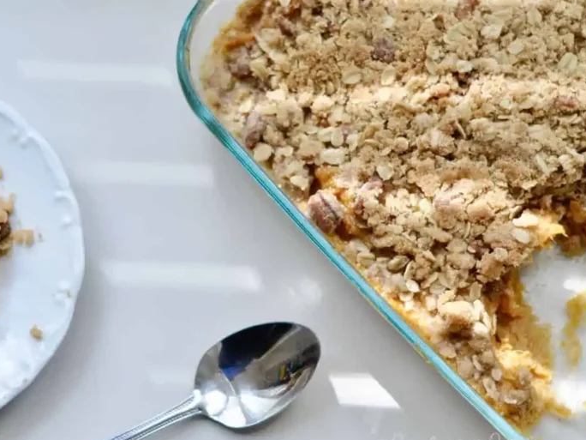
Edge to edge, the spoon bowl located at (255,372) spans 1.7 in.
The estimated depth of the spoon bowl located at (255,372) from the camera is 24.5 in.
Physically, the spoon bowl located at (255,372) is about 2.5 in in length.
